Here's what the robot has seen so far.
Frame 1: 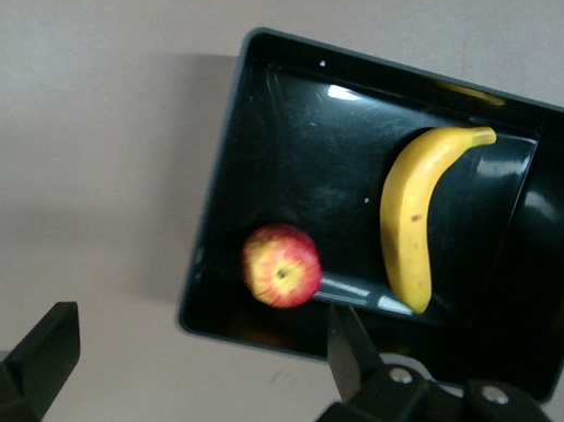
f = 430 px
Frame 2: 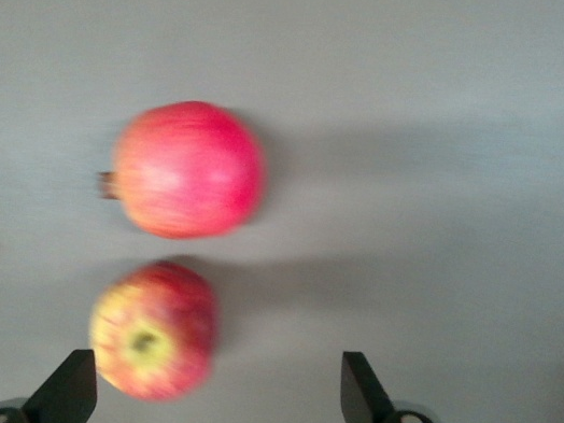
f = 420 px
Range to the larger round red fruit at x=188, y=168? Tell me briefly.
Maybe 19.0 cm.
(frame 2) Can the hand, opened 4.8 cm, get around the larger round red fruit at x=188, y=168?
No
